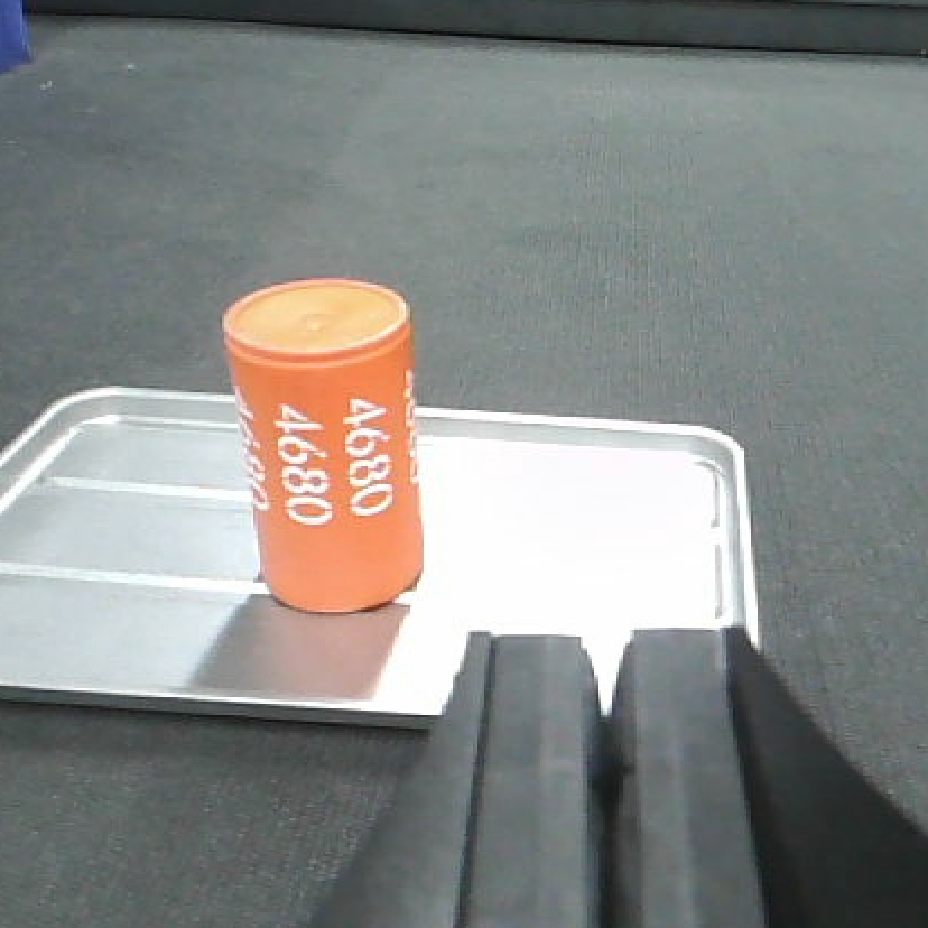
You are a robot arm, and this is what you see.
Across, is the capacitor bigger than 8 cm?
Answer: Nope
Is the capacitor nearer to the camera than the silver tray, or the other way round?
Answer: capacitor
